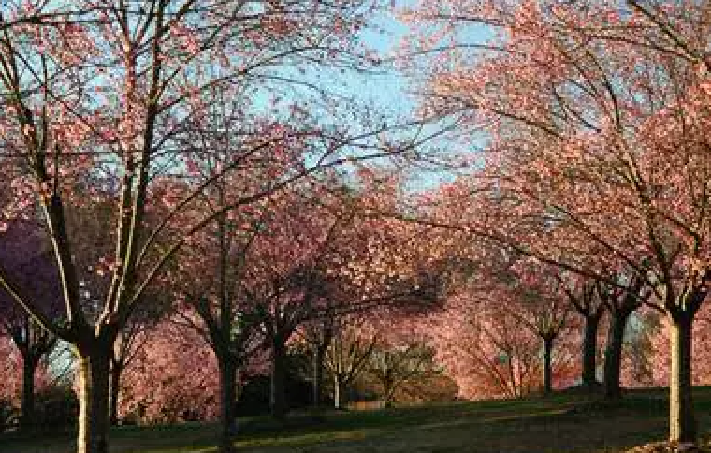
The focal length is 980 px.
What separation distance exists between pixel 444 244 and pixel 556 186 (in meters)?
1.95

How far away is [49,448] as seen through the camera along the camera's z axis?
25.5 meters

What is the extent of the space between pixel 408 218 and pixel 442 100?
6.12 feet

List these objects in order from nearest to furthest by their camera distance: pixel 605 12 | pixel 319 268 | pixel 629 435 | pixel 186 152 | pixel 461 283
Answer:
pixel 605 12, pixel 186 152, pixel 629 435, pixel 319 268, pixel 461 283

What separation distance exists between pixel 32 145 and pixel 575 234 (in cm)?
830

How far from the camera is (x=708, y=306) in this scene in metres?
38.3

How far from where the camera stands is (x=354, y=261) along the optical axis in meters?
17.3

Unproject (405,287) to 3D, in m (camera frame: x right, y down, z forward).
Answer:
(1.31, 1.61, 26.00)

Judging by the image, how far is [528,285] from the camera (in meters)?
30.9

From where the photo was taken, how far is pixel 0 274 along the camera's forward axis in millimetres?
11249

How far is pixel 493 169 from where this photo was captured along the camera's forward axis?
48.6ft

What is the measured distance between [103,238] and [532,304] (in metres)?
17.6

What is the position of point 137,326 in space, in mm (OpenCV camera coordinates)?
(-7200, 3308, 32595)

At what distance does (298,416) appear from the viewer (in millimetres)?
27288

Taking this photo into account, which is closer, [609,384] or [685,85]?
[685,85]

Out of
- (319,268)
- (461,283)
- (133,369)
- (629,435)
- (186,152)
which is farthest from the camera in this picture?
(133,369)

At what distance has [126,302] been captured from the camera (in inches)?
476

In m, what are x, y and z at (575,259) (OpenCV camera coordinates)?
(3.60, 0.54, 16.09)

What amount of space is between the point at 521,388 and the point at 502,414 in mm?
21967

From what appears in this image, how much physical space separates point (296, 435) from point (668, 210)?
13.0 meters

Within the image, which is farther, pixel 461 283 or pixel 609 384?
pixel 461 283

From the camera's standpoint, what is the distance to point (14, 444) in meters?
27.4

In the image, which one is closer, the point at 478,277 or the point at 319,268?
the point at 319,268
